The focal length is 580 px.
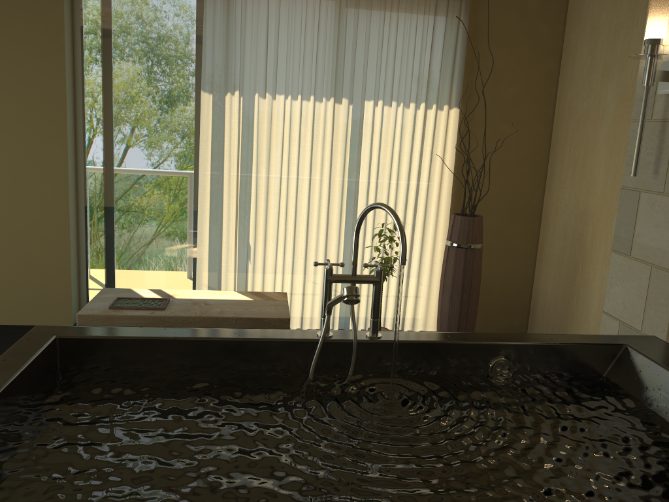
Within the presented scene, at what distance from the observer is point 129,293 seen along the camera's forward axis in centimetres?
345

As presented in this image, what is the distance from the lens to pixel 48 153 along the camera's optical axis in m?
3.75

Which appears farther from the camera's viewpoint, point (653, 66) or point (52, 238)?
point (52, 238)

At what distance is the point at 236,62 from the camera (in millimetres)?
3751

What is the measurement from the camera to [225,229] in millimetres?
3942

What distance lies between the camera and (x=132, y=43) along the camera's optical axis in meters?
3.84

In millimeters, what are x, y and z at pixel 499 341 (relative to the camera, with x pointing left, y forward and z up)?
(-555, 1948, -334)

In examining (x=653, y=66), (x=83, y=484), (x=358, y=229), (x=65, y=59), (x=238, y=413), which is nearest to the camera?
(x=83, y=484)

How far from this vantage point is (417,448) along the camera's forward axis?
146 centimetres

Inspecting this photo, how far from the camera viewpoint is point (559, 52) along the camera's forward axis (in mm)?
4009

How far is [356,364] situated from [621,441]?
0.79 m

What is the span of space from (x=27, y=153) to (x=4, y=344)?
3.99 feet

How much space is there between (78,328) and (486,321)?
3.18 meters

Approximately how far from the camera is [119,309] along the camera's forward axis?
314cm

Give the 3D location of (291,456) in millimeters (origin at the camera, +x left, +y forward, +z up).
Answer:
(105, 1394, -516)

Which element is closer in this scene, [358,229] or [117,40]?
[358,229]

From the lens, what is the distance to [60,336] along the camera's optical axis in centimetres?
177

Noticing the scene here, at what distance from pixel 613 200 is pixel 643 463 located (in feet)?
7.30

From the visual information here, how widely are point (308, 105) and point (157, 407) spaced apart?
264cm

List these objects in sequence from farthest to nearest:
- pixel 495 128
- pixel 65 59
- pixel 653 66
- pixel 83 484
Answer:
pixel 495 128 > pixel 65 59 > pixel 653 66 > pixel 83 484

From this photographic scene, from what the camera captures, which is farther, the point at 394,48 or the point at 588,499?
the point at 394,48

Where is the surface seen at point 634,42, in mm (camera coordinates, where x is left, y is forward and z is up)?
(-1666, 3222, 1108)

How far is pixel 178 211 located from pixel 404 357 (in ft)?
8.60
